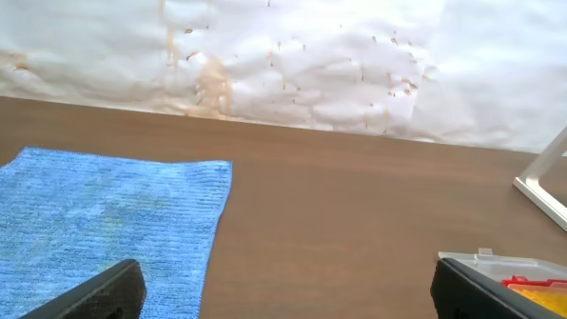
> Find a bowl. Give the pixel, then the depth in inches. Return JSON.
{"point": null, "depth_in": null}
> Can the camera see the cloth right now? Return JSON.
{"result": true}
